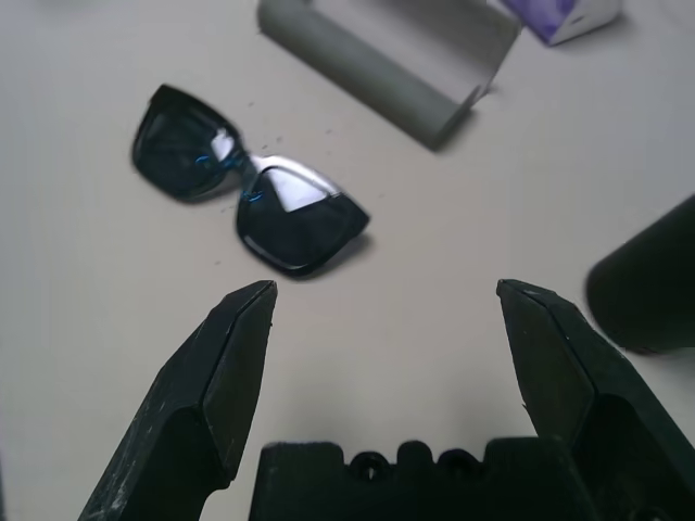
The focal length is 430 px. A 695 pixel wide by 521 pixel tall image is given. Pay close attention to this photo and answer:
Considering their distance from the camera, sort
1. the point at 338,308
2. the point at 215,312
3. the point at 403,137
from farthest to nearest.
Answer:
the point at 403,137 → the point at 338,308 → the point at 215,312

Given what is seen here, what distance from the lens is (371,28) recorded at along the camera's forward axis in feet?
1.027

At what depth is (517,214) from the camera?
26.6 cm

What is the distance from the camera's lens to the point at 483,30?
0.286 meters

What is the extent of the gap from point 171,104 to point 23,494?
190 mm

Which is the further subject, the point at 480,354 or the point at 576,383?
the point at 480,354

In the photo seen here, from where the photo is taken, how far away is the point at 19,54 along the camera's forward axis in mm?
242

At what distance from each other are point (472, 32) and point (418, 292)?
0.191m

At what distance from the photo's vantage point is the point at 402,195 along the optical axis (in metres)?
0.254

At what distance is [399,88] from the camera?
26.6 cm

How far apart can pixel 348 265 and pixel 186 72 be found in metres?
0.159

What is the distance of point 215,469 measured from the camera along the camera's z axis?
85mm

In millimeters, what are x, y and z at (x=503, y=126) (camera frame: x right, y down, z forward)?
(113, -94, 299)

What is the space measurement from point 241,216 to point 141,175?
0.059 meters

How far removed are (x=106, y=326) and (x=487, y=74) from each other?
0.945 feet

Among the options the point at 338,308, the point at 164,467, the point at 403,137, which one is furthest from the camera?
the point at 403,137

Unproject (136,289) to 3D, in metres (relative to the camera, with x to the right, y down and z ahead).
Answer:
(-0.096, 0.013, 0.198)

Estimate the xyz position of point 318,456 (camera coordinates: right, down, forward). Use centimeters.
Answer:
(-0.4, 2.9, 6.3)

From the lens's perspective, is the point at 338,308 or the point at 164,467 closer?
the point at 164,467

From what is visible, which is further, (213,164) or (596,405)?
(213,164)

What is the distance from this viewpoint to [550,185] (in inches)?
11.15

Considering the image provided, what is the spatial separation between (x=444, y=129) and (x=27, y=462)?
267 millimetres

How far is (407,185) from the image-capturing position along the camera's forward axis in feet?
0.847
